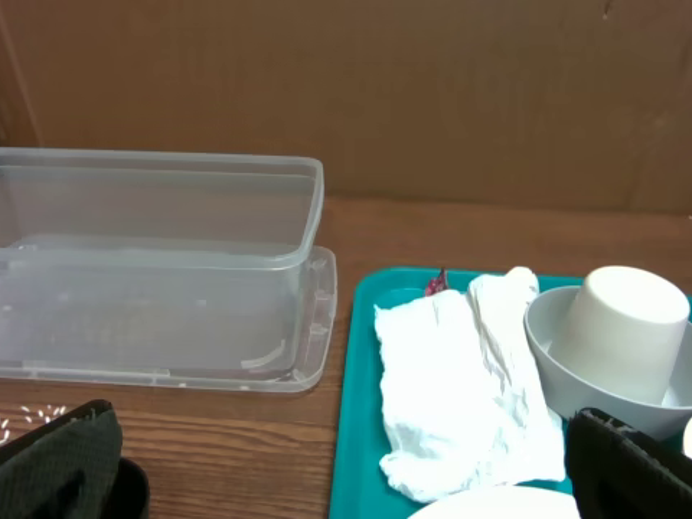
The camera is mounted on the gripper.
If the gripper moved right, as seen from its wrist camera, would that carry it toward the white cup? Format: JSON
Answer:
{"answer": "yes"}
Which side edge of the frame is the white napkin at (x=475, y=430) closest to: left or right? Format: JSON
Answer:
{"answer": "right"}
